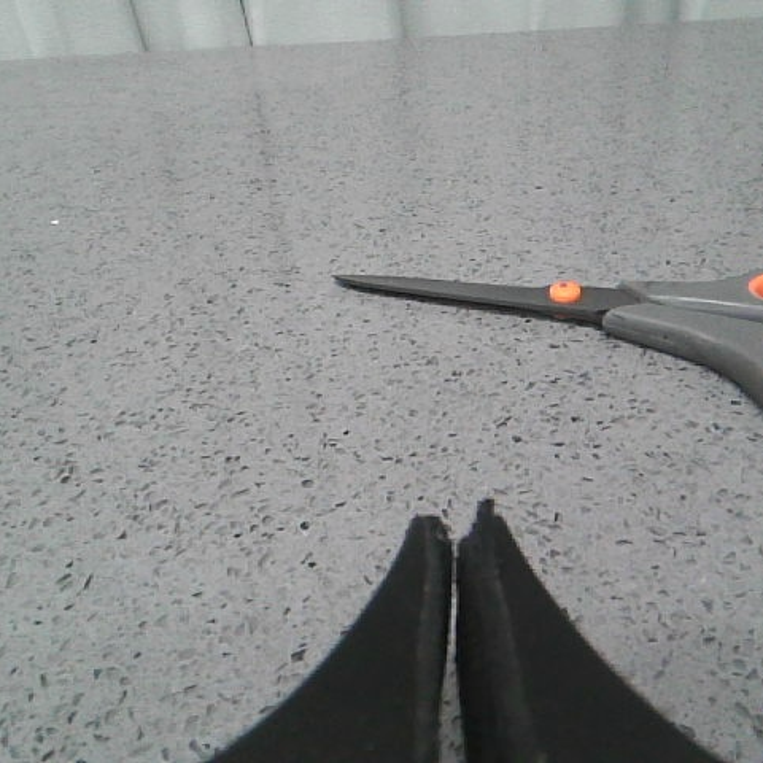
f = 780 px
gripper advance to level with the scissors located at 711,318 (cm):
12.0
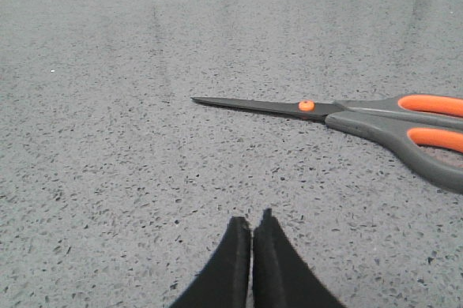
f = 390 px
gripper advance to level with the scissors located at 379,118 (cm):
12.0
